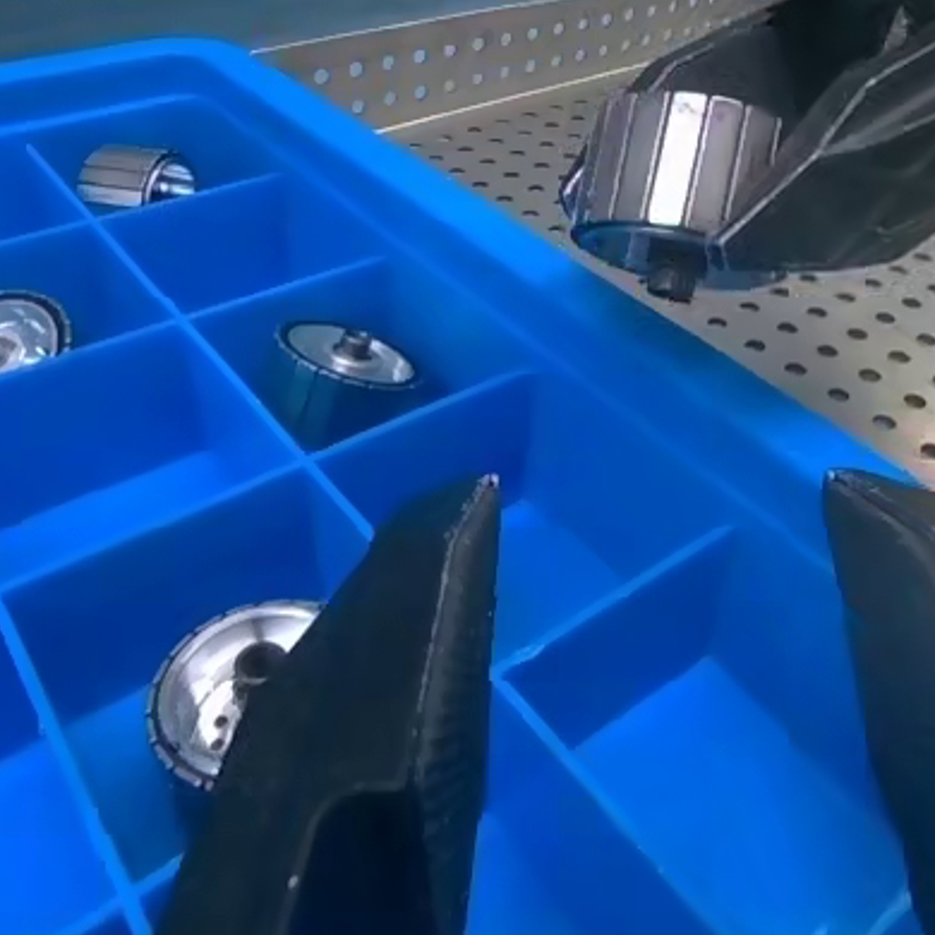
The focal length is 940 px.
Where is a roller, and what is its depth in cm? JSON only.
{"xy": [226, 689], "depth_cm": 14.9}
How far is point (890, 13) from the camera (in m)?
0.181
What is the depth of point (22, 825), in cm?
14.6
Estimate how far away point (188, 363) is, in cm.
20.5
